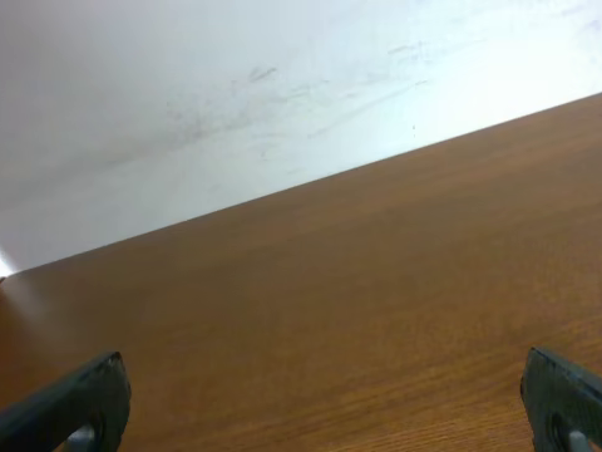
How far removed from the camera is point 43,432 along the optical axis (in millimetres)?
71

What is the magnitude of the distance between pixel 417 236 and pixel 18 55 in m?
0.553

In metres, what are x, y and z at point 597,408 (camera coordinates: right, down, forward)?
(0.051, 0.031, 0.065)

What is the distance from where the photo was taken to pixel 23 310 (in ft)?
1.892

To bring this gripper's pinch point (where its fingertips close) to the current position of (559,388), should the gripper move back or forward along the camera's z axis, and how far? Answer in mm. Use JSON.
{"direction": "back", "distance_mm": 19}

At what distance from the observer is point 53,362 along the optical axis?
0.448 metres

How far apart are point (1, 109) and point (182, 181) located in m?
0.252

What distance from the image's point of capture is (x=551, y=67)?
551 mm

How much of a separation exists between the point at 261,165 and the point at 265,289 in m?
0.248

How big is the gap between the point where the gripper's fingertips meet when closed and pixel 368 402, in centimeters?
20.6

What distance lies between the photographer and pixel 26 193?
2.108 ft

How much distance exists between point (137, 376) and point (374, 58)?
471 mm

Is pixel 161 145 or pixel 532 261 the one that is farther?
pixel 161 145

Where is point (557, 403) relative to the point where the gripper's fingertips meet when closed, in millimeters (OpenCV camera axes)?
(46, 2, -18)

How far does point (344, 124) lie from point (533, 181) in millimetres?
268

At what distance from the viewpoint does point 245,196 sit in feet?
2.123

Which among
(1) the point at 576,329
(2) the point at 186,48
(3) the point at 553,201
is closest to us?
(1) the point at 576,329

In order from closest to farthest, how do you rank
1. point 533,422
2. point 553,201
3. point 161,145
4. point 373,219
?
point 533,422 → point 553,201 → point 373,219 → point 161,145

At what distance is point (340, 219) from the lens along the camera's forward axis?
503 mm

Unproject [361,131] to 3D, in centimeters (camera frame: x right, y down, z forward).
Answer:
(9.0, -14.0, 59.6)

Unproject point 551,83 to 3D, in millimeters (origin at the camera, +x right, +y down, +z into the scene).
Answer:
(362, -206, 562)

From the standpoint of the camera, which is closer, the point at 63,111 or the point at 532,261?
the point at 532,261

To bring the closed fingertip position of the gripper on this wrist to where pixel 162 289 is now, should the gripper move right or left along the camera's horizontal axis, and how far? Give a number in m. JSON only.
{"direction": "left", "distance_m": 0.172}

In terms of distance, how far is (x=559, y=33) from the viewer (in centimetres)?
52.9

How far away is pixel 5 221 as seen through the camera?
0.665 m

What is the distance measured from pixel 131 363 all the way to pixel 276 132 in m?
0.356
